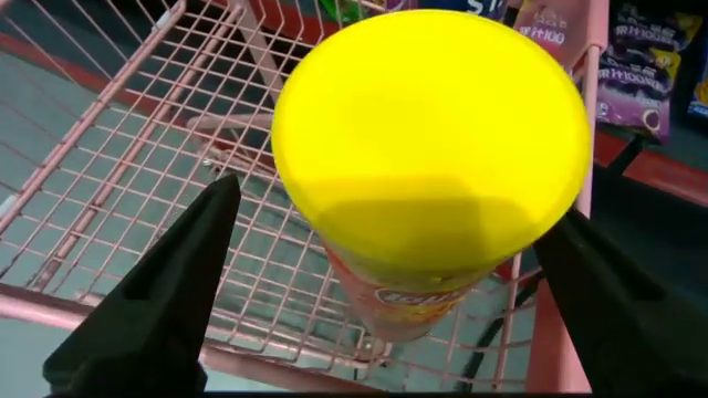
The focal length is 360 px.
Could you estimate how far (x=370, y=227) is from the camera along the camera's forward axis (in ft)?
0.229

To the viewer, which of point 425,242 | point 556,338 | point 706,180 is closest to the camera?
point 425,242

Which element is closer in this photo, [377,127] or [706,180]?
[377,127]

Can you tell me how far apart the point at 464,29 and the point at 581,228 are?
2.37 inches

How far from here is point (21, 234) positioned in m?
0.902

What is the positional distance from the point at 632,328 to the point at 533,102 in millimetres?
51

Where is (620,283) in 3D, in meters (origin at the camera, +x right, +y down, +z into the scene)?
(0.060, 0.019, 0.081)

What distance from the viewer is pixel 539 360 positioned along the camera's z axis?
0.157m

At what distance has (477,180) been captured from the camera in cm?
7.2

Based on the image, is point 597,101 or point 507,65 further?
point 597,101

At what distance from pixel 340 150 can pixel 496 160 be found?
3.2 cm

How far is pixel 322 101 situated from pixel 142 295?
6.1 cm

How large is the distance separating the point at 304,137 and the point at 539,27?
53.5cm

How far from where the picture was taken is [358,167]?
74 millimetres

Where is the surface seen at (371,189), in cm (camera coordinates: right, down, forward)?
(0.3, -0.2, 7.2)

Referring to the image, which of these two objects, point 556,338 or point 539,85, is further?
point 556,338

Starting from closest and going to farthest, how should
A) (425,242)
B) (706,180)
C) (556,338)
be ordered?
(425,242), (556,338), (706,180)

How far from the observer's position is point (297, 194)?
0.074m

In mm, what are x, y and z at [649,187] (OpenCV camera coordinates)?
(402, -17, 484)

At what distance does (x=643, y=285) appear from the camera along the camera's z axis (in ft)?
0.260

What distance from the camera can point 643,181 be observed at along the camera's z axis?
479mm

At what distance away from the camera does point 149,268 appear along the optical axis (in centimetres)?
8.5

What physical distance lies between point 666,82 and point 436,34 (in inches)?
23.07
